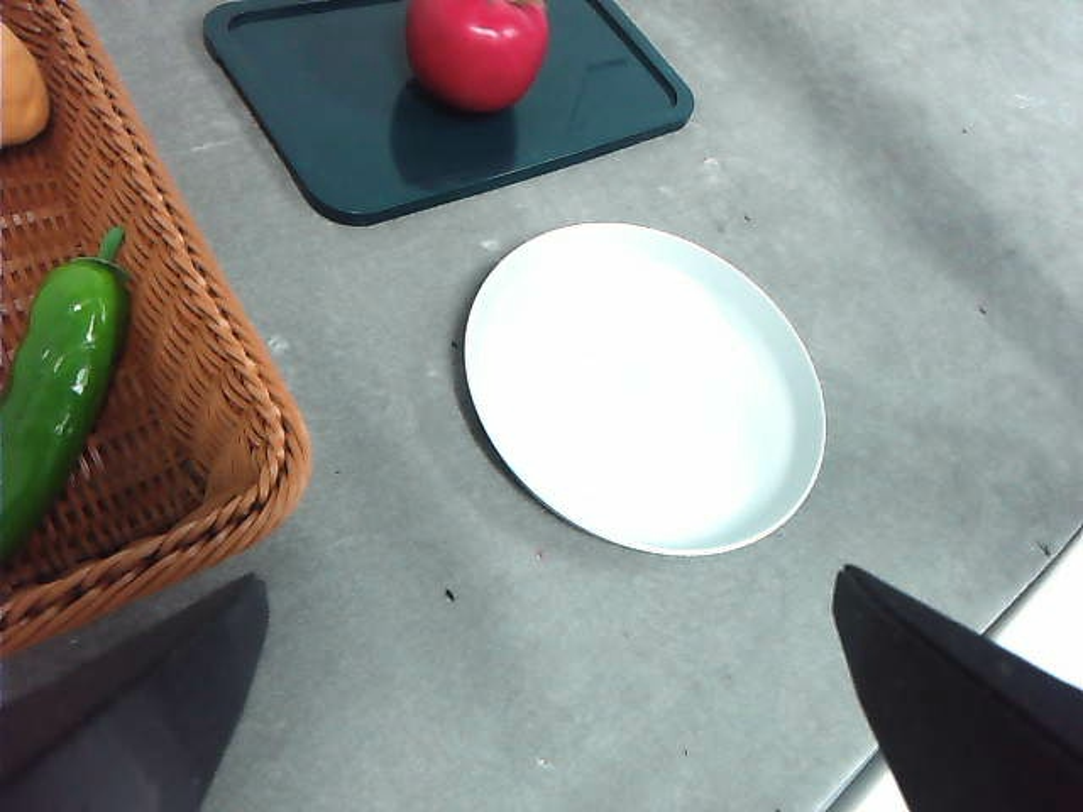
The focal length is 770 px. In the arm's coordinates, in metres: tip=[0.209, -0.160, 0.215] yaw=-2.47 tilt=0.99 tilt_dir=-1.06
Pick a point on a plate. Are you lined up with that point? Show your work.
Plate: pixel (645, 389)
Where the gripper would land if lowered straight down: (433, 791)
Offset right in the picture ≈ 0.089 m
Offset up in the picture ≈ 0.183 m
Picture right, in the arm's axes = (cos(yaw), sin(yaw)) = (cos(-2.47), sin(-2.47)) = (-0.783, -0.622)
Picture up, in the arm's axes = (-sin(yaw), cos(yaw)) = (0.622, -0.783)
Move = offset right · picture right + offset up · picture up = 0.089 · (-0.783, -0.622) + 0.183 · (0.622, -0.783) = (0.044, -0.199) m
Target = tip + move = (0.209, -0.160) + (0.044, -0.199) = (0.253, -0.359) m
Distance to move = √(0.044² + (-0.199)²) = 0.204 m
Lined up (within 0.02 m)? 0.204 ≥ 0.02, so no
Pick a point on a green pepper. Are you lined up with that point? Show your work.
Green pepper: pixel (65, 359)
Where the gripper would land if lowered straight down: (433, 791)
Offset right in the picture ≈ -0.148 m
Offset up in the picture ≈ 0.128 m
Picture right, in the arm's axes = (cos(yaw), sin(yaw)) = (cos(-2.47), sin(-2.47)) = (-0.783, -0.622)
Picture up, in the arm's axes = (-sin(yaw), cos(yaw)) = (0.622, -0.783)
Move = offset right · picture right + offset up · picture up = -0.148 · (-0.783, -0.622) + 0.128 · (0.622, -0.783) = (0.196, -0.008) m
Target = tip + move = (0.209, -0.160) + (0.196, -0.008) = (0.405, -0.168) m
Distance to move = √(0.196² + (-0.008)²) = 0.196 m
Lined up (within 0.02 m)? 0.196 ≥ 0.02, so no
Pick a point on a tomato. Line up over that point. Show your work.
Tomato: pixel (476, 51)
Where the gripper would land if lowered straight down: (433, 791)
Offset right in the picture ≈ -0.015 m (as if seen from straight overhead; perspective puts the point's pixel right of the landing spot)
Offset up in the picture ≈ 0.340 m
Picture right, in the arm's axes = (cos(yaw), sin(yaw)) = (cos(-2.47), sin(-2.47)) = (-0.783, -0.622)
Picture up, in the arm's axes = (-sin(yaw), cos(yaw)) = (0.622, -0.783)
Move = offset right · picture right + offset up · picture up = -0.015 · (-0.783, -0.622) + 0.340 · (0.622, -0.783) = (0.223, -0.257) m
Target = tip + move = (0.209, -0.160) + (0.223, -0.257) = (0.432, -0.417) m
Distance to move = √(0.223² + (-0.257)²) = 0.340 m
Lined up before moving (within 0.02 m)? 0.340 ≥ 0.02, so no
